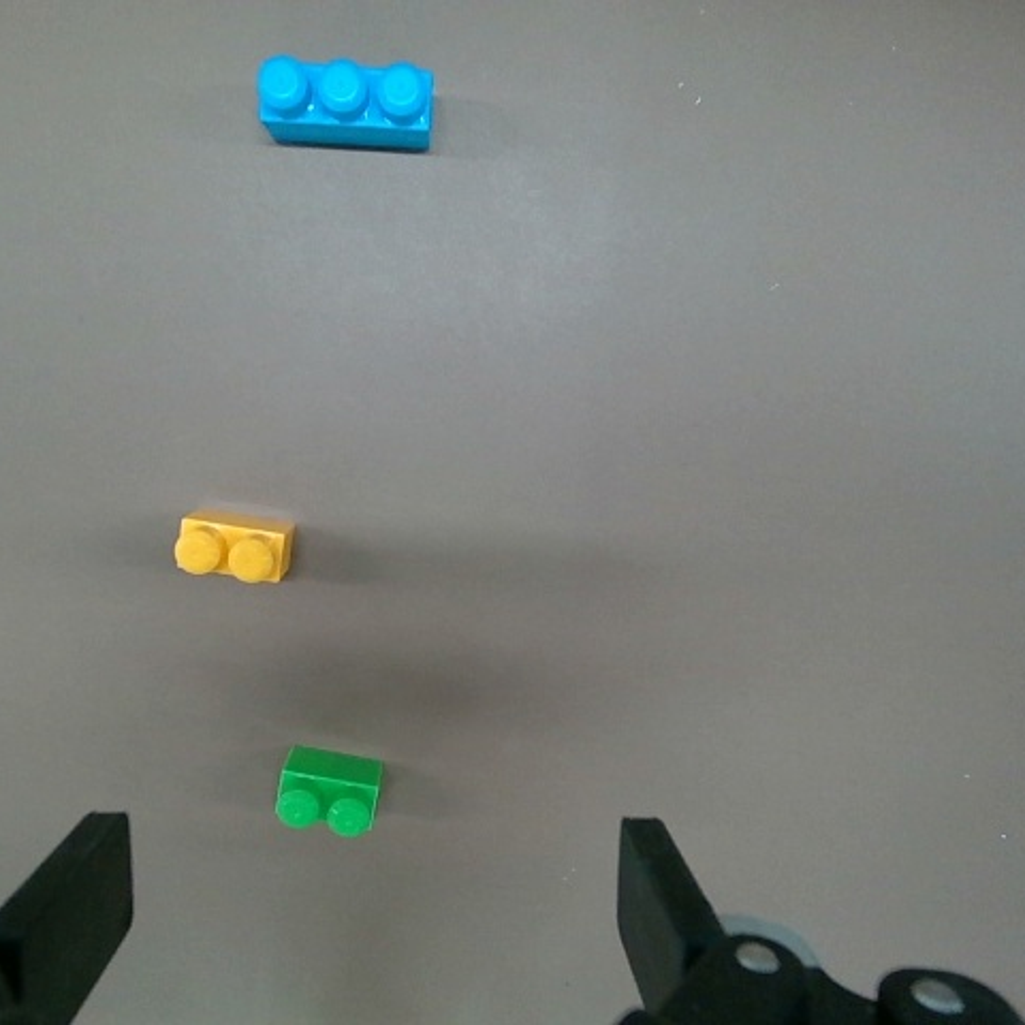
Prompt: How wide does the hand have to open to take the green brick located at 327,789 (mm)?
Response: 61mm

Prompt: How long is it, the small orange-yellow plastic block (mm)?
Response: 64mm

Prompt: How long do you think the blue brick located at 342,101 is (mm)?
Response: 94mm

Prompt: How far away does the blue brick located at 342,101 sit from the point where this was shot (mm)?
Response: 437mm

